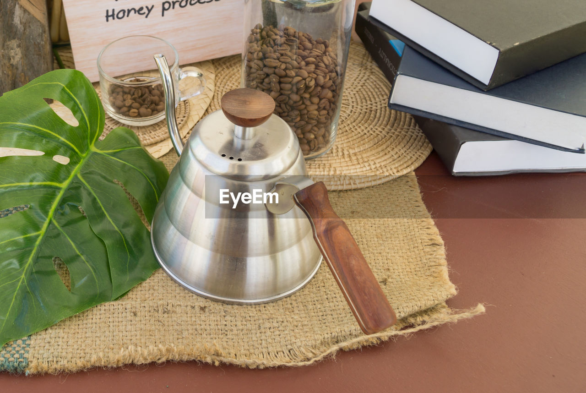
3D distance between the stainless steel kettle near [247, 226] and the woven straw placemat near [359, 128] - 25 centimeters
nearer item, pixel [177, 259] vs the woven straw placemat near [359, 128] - Pixel [177, 259]
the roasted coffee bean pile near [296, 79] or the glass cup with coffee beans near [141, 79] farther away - The glass cup with coffee beans
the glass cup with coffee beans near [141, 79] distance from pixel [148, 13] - 7 centimeters
